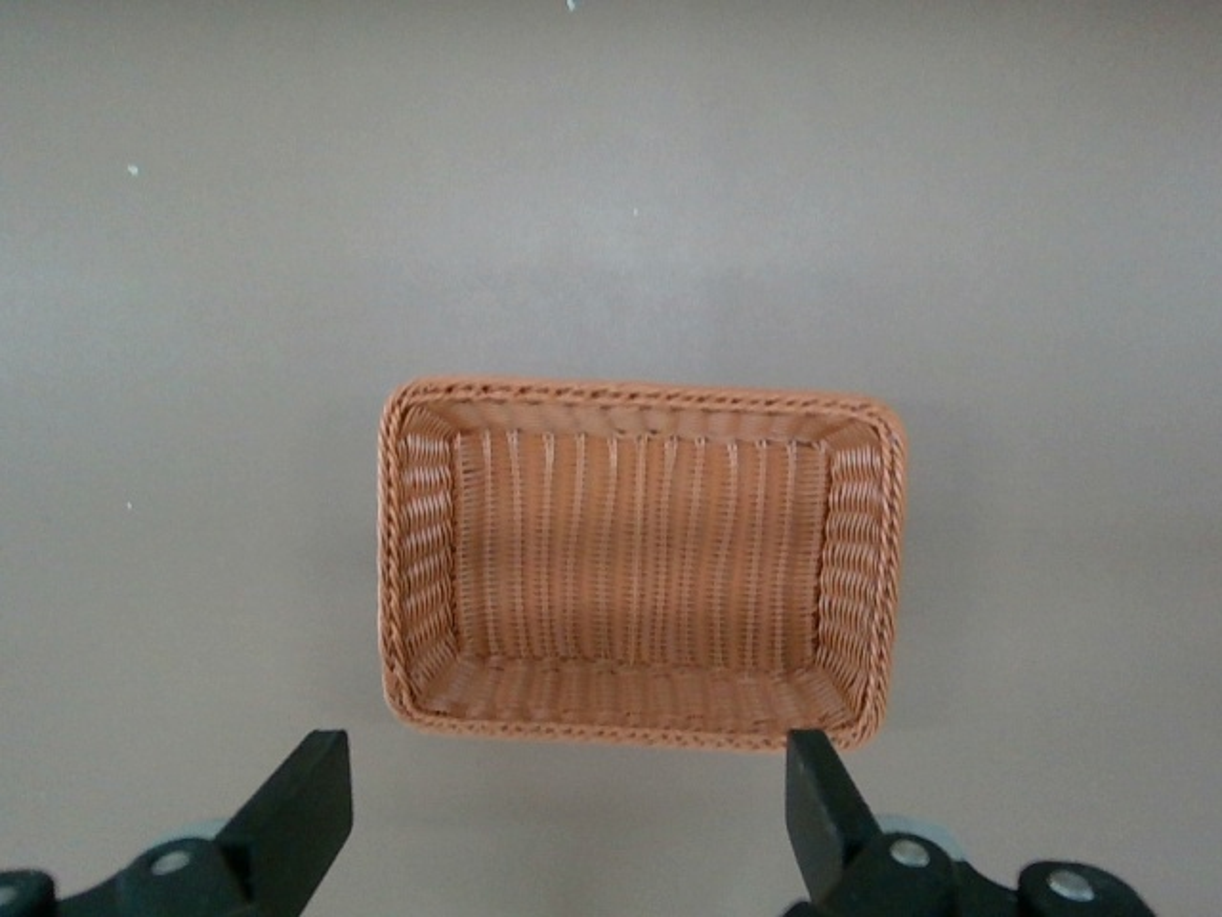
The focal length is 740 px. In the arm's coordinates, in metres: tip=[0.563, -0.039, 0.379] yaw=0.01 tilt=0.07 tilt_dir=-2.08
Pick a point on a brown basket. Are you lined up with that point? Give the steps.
Brown basket: at (631, 726)
Where the gripper would land: (620, 476)
Gap right in the image ≈ 0.006 m
Gap up in the image ≈ -0.163 m
Image right, in the arm's axes = (cos(yaw), sin(yaw)) = (cos(0.01), sin(0.01)) = (1.000, 0.010)
Image up, in the arm's axes = (-sin(yaw), cos(yaw)) = (-0.010, 1.000)
Move = gap right × image right + gap up × image up = 0.006 × (1.000, 0.010) + (-0.163) × (-0.010, 1.000) = (0.008, -0.163) m
Goal = tip + move = (0.563, -0.039) + (0.008, -0.163) = (0.571, -0.202) m
Length of the move = √(0.008² + (-0.163)²) = 0.163 m
Lined up (within 0.02 m)? 0.163 ≥ 0.02, so no
